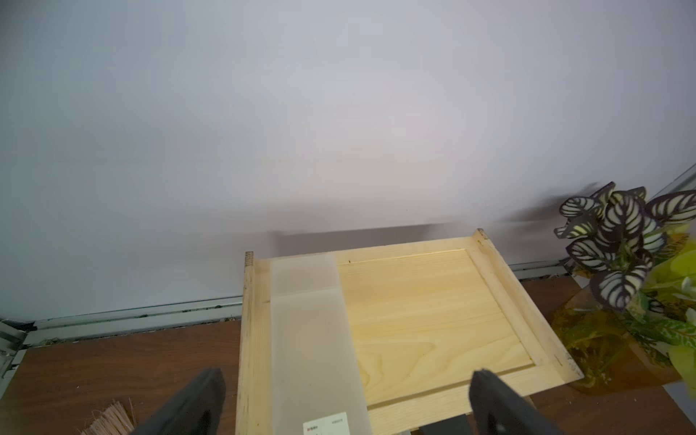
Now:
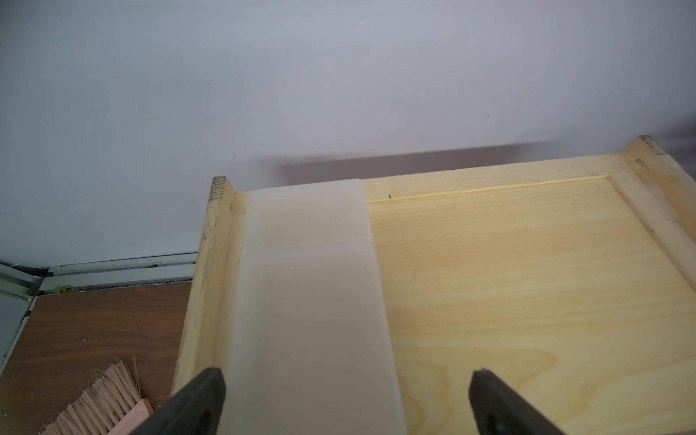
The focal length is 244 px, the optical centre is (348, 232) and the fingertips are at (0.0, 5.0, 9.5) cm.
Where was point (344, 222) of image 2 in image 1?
[325, 277]
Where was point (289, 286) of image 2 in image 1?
[298, 311]
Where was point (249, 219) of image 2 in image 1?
[272, 276]
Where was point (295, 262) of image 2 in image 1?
[301, 299]
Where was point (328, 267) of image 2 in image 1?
[318, 301]
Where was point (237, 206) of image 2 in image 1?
[258, 269]
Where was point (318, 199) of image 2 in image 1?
[312, 264]
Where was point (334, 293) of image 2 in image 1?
[322, 314]
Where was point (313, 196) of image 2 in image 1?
[309, 263]
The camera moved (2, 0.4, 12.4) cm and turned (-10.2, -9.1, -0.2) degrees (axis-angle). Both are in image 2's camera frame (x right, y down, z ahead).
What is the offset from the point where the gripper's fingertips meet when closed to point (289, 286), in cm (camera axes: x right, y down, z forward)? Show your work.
Match in image 1: (298, 311)
Lens distortion: small
Corrected for the turn = (298, 311) rotated by (10.2, 9.1, 0.2) degrees = (339, 264)
Shift in x = 339 - 289 = 50 px
Pixels from centre = 339 - 348 = -9 px
Depth = (focal length * move right - pixels from centre * move ahead) / shift = (244 * 2 - (-9) * 12.4) / 50 = (488 - (-111.6)) / 50 = 599.6 / 50 = 12.0 cm
Right of the camera: about -2.9 cm
Down from the camera: about 2.5 cm
From the fingertips = (right, down, depth) - fingertips = (-2.9, 2.5, 12.0) - (0.0, 5.0, 9.5) = (-2.9, -2.5, 2.5) cm
If I closed now, would that point be between the fingertips? no
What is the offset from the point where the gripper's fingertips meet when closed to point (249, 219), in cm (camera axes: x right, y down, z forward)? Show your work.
Match in image 1: (272, 276)
Lens distortion: small
Corrected for the turn = (272, 276) rotated by (10.2, 9.1, 0.2) degrees = (314, 231)
Shift in x = 314 - 249 = 65 px
Pixels from centre = 314 - 348 = -34 px
Depth = (focal length * move right - pixels from centre * move ahead) / shift = (244 * 2 - (-34) * 12.4) / 65 = (488 - (-421.6)) / 65 = 909.6 / 65 = 14.0 cm
Right of the camera = (x - centre x) * depth / focal length = (249 - 348) * 14.0 / 244 = -5.7 cm
Down from the camera = (y - centre y) * depth / focal length = (219 - 232) * 14.0 / 244 = -0.7 cm
From the fingertips = (right, down, depth) - fingertips = (-5.7, -0.7, 14.0) - (0.0, 5.0, 9.5) = (-5.7, -5.7, 4.5) cm
If I closed now, would that point be between the fingertips? no
